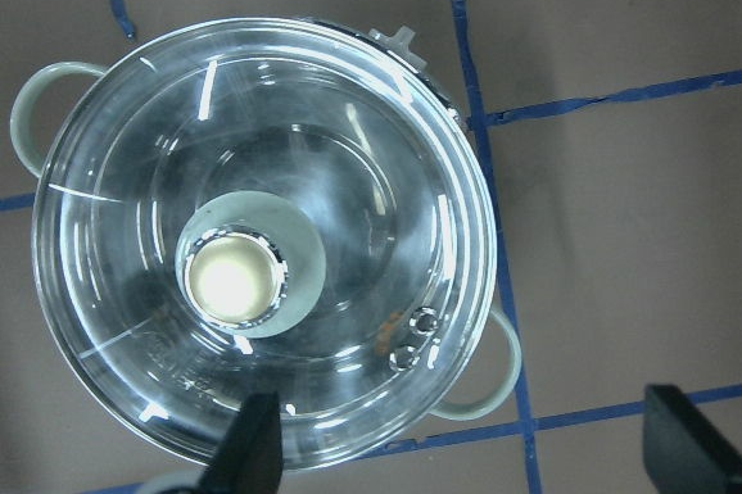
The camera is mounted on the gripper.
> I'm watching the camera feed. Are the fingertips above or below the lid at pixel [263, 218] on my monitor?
In the frame, the fingertips are below the lid at pixel [263, 218].
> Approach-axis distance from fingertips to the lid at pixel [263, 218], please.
Roughly 11.3 cm.
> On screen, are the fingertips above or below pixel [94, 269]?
In the image, the fingertips are below pixel [94, 269].
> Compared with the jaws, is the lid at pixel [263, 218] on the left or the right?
The answer is left.
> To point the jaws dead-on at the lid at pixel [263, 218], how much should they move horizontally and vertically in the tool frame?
You'd move 8.0 cm to the left and 3.4 cm up.
